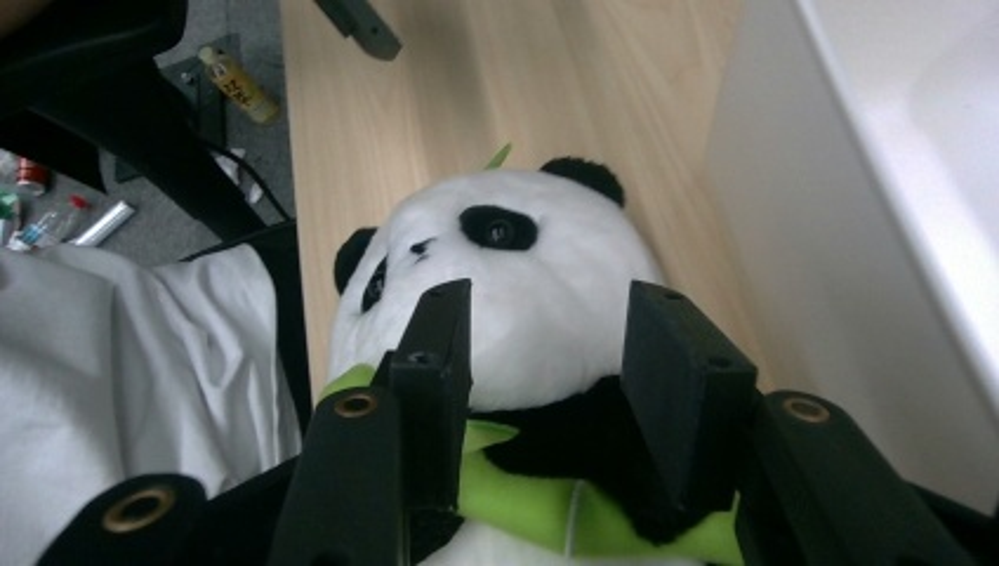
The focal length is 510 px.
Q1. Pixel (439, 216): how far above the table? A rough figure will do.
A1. 101mm

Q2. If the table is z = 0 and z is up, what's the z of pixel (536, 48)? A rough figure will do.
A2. 0mm

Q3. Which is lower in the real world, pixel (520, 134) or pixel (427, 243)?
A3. pixel (520, 134)

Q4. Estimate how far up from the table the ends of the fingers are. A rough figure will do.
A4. 147mm

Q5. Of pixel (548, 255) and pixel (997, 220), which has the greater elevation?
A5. pixel (548, 255)

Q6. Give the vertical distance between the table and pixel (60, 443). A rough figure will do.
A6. 24mm

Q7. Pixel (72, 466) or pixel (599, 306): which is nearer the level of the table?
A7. pixel (72, 466)

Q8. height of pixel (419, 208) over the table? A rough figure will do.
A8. 100mm

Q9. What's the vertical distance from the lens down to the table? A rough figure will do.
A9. 256mm

